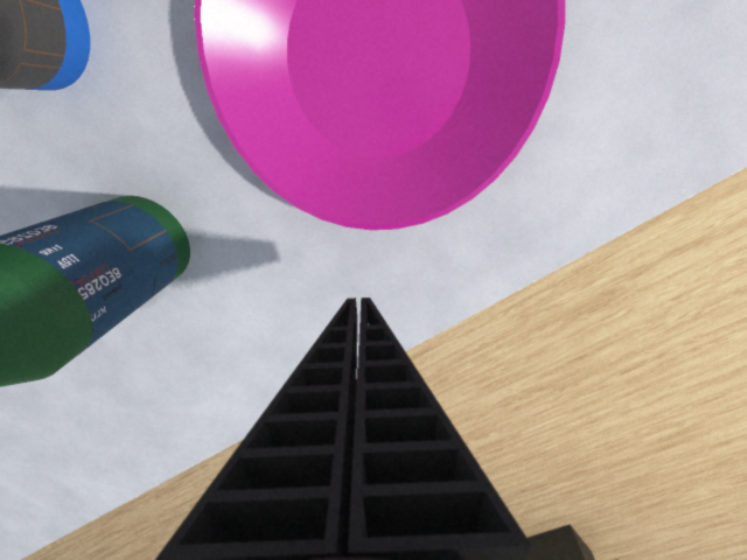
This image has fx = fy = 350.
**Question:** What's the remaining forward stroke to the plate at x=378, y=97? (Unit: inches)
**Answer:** 3 in

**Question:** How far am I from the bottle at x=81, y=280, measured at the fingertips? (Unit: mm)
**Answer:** 121 mm

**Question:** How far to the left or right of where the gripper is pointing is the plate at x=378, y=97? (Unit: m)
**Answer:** 0.01 m to the right

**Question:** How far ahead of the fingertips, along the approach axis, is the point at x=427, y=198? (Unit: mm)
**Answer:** 47 mm

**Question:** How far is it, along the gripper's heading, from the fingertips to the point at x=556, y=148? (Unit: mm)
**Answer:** 63 mm

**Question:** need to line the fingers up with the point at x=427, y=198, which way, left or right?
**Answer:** right

